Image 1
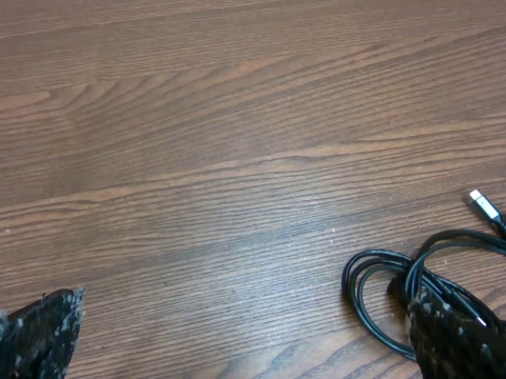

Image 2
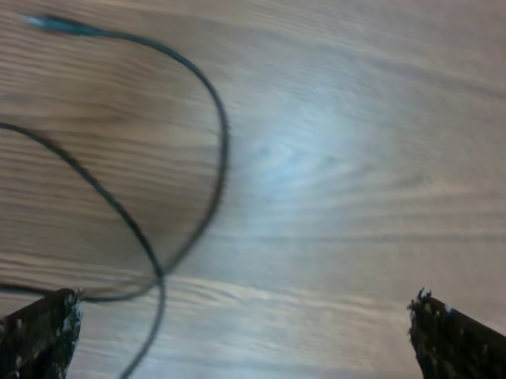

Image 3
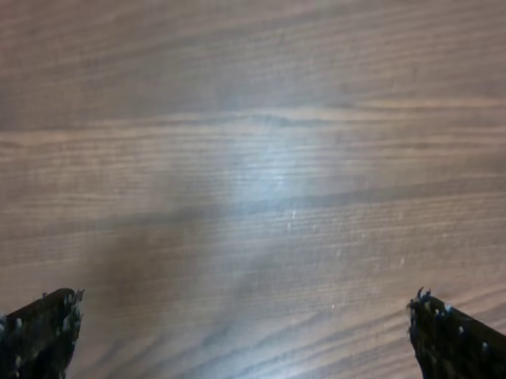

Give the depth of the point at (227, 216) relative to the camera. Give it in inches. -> Around 10.4 inches.
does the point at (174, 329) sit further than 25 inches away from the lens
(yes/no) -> No.
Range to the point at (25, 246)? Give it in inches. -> Around 9.6 inches.
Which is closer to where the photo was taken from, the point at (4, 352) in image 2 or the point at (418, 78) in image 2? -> The point at (4, 352) in image 2.
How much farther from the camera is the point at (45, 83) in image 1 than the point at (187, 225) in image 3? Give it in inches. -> 3.5 inches.
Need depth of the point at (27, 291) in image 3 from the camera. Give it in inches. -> Around 9.5 inches.
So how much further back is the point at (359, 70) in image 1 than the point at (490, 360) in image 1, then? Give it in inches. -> Around 12.3 inches.
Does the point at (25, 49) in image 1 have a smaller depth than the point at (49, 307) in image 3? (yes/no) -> No.
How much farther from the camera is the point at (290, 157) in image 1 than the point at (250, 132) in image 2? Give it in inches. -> 1.7 inches.
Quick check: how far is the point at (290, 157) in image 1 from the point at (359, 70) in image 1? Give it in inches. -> Around 5.6 inches.
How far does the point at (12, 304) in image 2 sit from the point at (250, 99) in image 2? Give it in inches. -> Around 10.0 inches.
